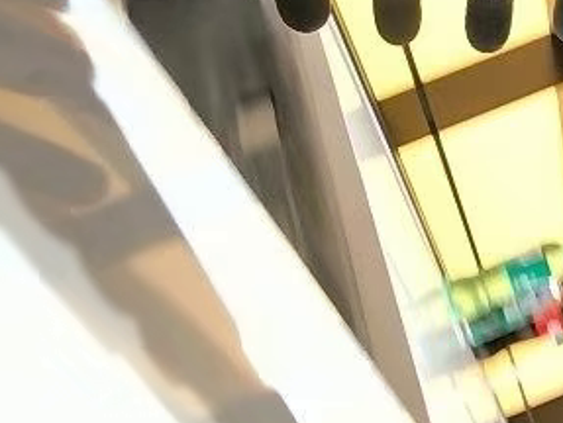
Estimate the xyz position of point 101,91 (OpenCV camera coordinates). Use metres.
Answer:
(-0.027, -0.019, 0.104)

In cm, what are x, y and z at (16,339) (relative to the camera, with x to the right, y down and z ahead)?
(-2.7, 1.3, 7.5)

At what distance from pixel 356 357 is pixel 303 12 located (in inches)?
3.77

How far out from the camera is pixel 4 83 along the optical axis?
86 mm

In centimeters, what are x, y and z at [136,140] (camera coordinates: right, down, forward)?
(-2.3, -1.2, 10.9)

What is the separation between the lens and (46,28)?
0.318ft

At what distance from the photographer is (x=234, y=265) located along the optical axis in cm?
12.8

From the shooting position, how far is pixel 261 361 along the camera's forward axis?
0.128 meters

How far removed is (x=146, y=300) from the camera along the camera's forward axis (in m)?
0.100

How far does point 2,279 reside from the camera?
7.6 centimetres

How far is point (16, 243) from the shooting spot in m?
0.079

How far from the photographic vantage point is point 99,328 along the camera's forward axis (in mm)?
89

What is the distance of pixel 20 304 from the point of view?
77 mm
